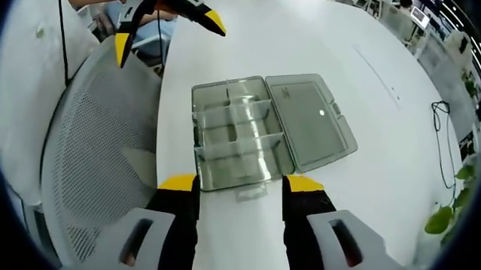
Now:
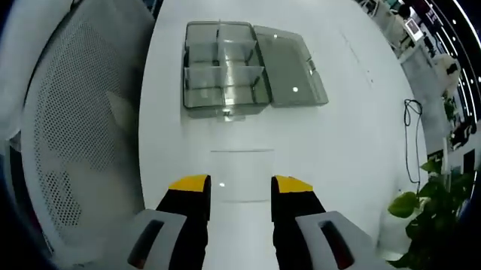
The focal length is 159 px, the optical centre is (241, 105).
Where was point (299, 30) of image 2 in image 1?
[315, 68]
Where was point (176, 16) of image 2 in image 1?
[182, 73]
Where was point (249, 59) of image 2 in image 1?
[266, 116]
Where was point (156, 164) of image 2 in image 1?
hidden
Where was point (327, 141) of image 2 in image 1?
[360, 187]
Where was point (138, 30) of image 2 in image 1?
[145, 95]
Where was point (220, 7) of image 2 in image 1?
[228, 56]
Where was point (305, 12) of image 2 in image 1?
[316, 40]
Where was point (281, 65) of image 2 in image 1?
[302, 117]
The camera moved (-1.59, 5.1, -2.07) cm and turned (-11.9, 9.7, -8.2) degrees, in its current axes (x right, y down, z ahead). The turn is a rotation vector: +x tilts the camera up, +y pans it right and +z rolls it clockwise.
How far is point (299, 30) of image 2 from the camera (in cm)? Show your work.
Same point in image 1: (315, 68)
Lens distortion: too large to triangulate
Depth ≈ 37.1 cm
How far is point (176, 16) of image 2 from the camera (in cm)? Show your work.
Same point in image 1: (182, 73)
Lens distortion: too large to triangulate
Depth ≈ 30.6 cm
